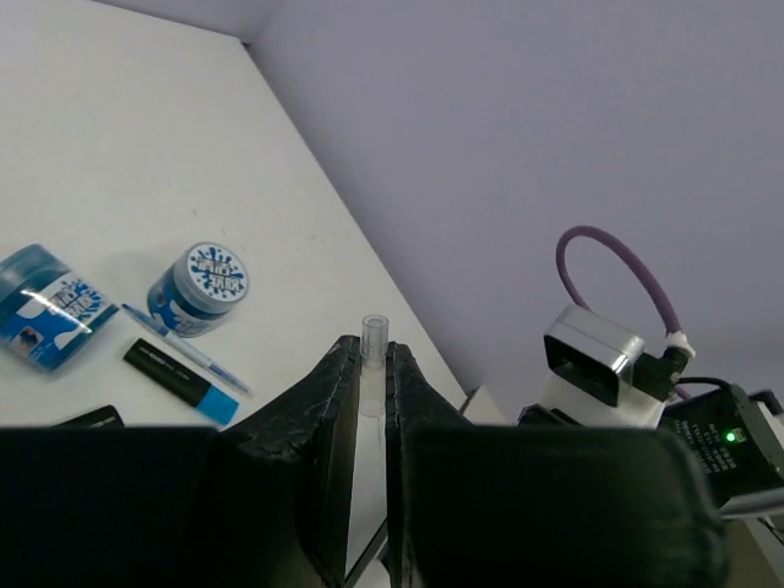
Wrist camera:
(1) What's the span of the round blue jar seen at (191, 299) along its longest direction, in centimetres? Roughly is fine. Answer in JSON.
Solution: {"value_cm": 9}
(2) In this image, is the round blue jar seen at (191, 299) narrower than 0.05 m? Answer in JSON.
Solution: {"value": false}
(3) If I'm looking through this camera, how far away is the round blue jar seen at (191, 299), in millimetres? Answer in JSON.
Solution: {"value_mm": 407}
